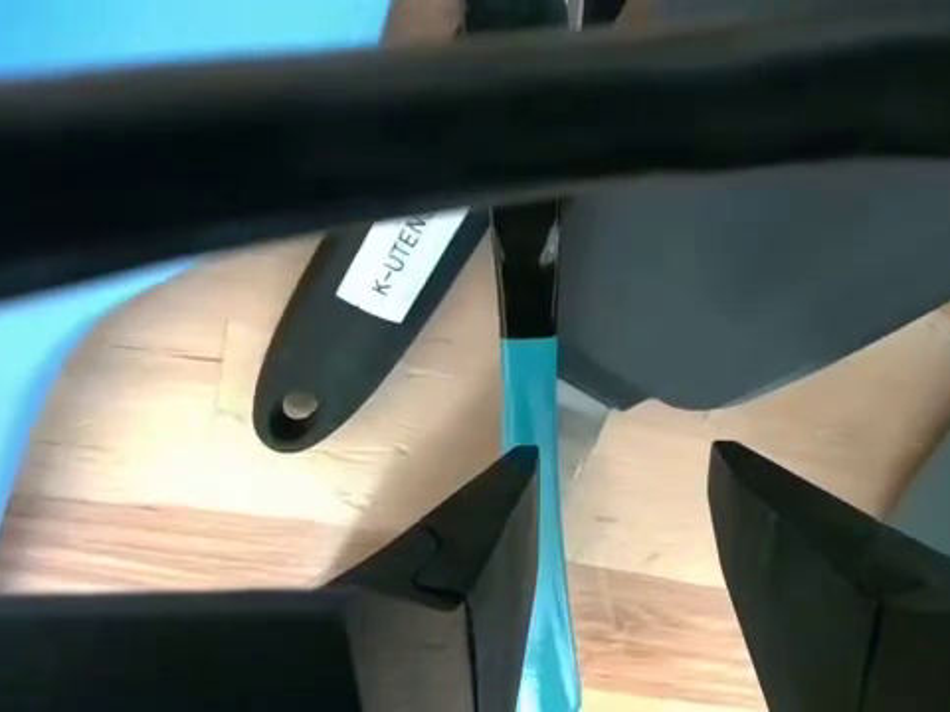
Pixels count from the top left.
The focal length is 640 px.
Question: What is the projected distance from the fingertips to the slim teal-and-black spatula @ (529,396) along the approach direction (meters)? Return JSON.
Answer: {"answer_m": 0.007}

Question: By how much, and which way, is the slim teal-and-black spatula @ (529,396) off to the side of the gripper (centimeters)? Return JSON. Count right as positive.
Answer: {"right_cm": -1.8}

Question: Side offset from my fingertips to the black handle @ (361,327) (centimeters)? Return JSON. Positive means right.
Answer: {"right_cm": -4.7}

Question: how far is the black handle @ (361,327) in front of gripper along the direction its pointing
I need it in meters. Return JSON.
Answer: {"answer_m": 0.011}

